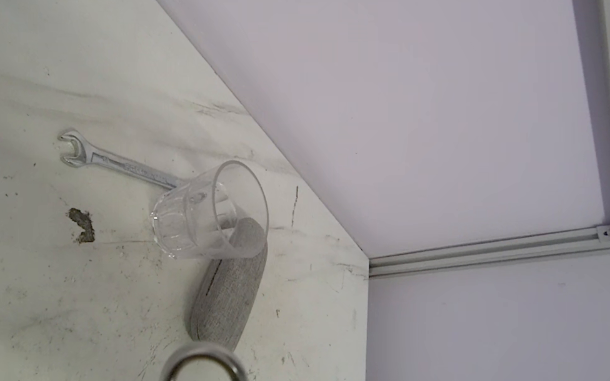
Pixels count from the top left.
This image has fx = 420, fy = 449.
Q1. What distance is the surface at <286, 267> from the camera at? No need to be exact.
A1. The range from the camera to the surface at <286, 267> is 60 cm.

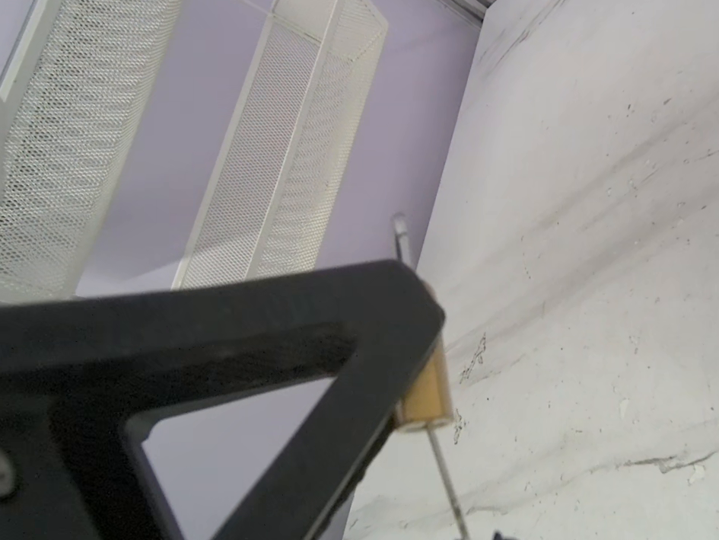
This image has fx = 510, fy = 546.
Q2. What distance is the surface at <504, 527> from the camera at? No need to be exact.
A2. The range from the camera to the surface at <504, 527> is 33 cm.

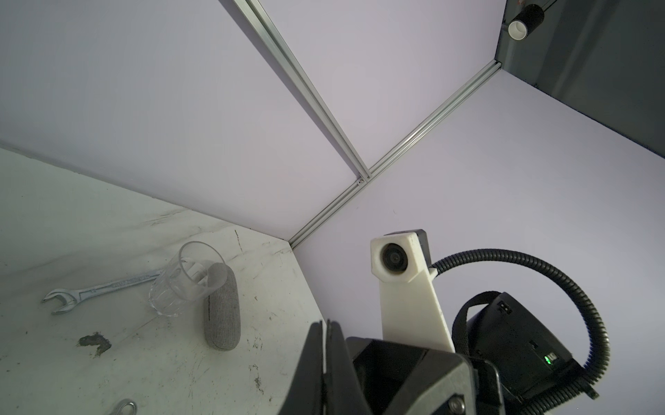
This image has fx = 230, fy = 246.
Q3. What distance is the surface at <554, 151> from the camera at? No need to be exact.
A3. The range from the camera to the surface at <554, 151> is 67 cm.

